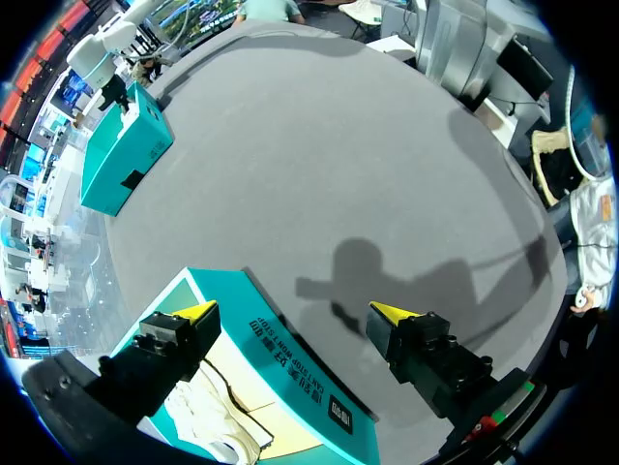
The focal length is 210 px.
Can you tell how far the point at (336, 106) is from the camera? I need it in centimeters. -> The camera is 35.7cm from the point at (336, 106).
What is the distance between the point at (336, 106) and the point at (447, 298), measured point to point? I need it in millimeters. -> roughly 412mm
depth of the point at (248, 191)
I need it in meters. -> Close to 0.349m.
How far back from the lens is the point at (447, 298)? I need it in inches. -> 10.2in.
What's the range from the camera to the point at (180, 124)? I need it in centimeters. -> Maybe 43.3cm.
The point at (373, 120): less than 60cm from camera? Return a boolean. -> true
